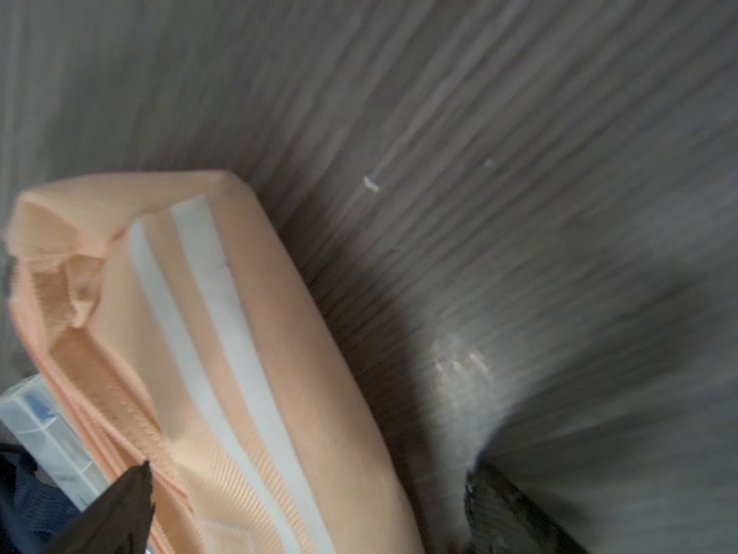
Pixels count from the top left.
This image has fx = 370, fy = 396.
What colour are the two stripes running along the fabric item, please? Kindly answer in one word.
White
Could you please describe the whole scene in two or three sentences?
A soft fabric pouch with two pale stripes lies on a dark, wood-grained surface. Beside it at the lower left are a clear plastic case and some dark blue fabric. Dark gripper fingers show at the bottom edge of the picture.
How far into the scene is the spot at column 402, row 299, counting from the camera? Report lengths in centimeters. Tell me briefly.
8.2 centimetres, roughly.
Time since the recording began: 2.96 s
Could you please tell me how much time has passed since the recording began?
2.96 seconds
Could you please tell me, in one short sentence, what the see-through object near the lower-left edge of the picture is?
It is a clear plastic case.
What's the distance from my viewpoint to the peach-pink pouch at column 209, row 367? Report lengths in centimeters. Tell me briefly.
Roughly 7.2 centimetres from the viewpoint.
